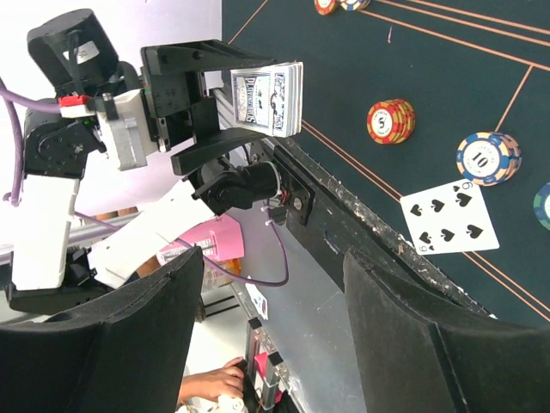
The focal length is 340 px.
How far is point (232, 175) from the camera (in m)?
0.50
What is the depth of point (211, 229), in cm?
80.5
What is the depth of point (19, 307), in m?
0.43
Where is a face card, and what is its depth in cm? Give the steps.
Position in the image: (448, 218)
Edge pixels: (438, 187), (458, 251)
Size in pixels = √((458 - 438)² + (251 - 187)²) = 67 px
Real size ≈ 6.2 cm
Depth = focal length · real size / size in pixels = 340 · 6.2 / 67 = 31.5 cm
